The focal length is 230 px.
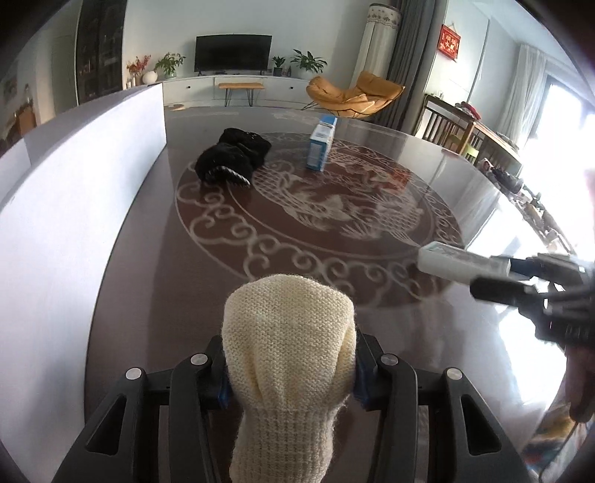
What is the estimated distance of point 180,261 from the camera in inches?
6.96

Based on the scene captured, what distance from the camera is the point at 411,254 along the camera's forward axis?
0.226 meters

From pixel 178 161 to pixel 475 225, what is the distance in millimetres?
502

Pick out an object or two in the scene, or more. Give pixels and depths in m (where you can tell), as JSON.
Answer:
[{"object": "cream knitted glove", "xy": [290, 353], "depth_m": 0.077}, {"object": "long white board", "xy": [74, 208]}, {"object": "dark round table", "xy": [149, 260], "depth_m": 0.172}, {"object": "black glove", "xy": [232, 160], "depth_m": 0.222}]

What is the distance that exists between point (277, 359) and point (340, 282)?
0.122 metres

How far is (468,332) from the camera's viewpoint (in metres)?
0.170

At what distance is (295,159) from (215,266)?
0.222 metres

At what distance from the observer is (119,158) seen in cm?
16.6

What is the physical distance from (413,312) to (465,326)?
2.80 inches

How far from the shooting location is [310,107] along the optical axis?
214.8 cm

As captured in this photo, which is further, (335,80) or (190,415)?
(335,80)

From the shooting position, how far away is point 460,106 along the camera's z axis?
61.25 inches

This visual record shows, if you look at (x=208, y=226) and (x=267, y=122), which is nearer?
(x=208, y=226)

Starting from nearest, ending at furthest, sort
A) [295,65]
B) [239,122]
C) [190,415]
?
[190,415], [239,122], [295,65]

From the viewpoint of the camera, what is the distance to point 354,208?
0.260 m

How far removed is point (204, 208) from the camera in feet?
0.730

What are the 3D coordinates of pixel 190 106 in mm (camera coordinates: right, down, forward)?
(-1233, -1851, 2160)

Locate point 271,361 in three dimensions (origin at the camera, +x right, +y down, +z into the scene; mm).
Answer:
(-7, 37, 76)
